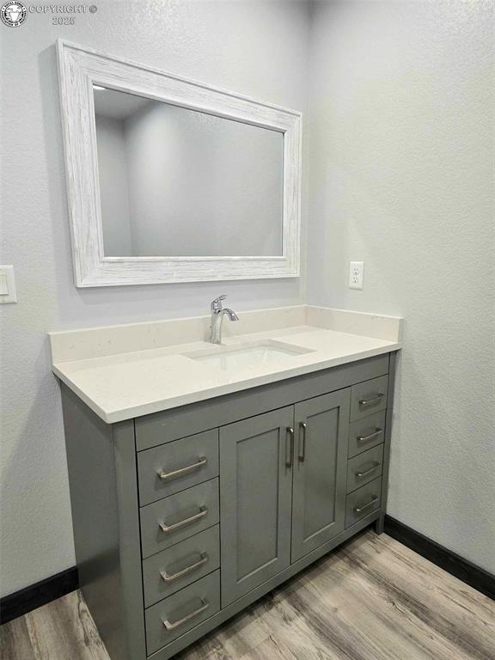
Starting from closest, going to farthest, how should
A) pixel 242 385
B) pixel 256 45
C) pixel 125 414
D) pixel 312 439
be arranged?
1. pixel 125 414
2. pixel 242 385
3. pixel 312 439
4. pixel 256 45

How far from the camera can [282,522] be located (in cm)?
142

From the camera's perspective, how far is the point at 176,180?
1592 mm

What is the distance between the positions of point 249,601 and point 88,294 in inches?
45.8

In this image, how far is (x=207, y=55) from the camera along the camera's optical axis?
1588mm

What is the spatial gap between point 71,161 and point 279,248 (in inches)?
38.0

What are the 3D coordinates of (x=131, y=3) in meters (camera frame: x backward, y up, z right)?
(-1.39, 1.10, -0.39)

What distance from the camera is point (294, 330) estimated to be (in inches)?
78.7

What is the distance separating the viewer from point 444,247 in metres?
1.53

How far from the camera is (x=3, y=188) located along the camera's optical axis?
125 cm

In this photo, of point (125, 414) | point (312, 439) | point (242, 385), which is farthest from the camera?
point (312, 439)

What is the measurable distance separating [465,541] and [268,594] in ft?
2.53

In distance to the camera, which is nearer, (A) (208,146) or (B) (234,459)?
(B) (234,459)

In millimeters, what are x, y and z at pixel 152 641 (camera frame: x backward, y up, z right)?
(-1144, -861, -262)

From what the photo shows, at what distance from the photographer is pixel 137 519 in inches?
41.8

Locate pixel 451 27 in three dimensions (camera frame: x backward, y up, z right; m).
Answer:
(-1.42, 1.04, 0.70)

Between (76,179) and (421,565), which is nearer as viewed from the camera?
(76,179)

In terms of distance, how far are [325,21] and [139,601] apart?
7.52ft

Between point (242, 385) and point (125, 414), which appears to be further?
point (242, 385)

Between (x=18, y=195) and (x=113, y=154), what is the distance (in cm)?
34

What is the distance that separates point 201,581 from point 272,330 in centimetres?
108

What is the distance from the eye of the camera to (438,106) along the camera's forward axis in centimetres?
149

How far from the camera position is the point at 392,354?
5.67ft
